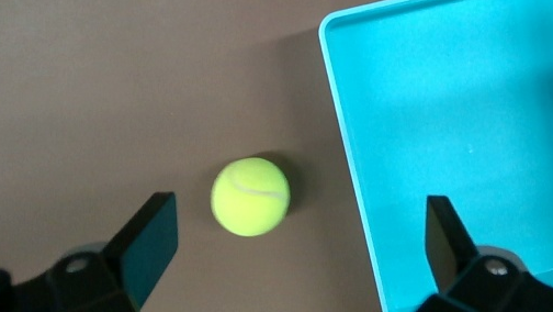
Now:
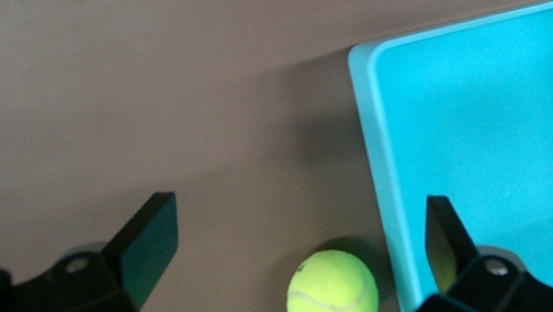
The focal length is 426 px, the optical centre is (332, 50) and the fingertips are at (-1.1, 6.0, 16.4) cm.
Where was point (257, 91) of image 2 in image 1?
[251, 59]
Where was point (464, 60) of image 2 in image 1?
[419, 28]
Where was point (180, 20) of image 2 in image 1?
[193, 2]
